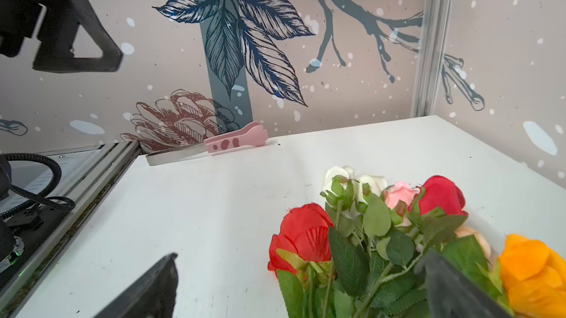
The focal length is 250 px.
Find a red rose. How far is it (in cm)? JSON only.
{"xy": [442, 195], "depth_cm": 26.4}
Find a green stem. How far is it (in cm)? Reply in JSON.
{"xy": [376, 286], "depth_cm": 22.8}
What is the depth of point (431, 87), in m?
0.648
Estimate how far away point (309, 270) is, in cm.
25.1
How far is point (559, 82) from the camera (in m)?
0.387
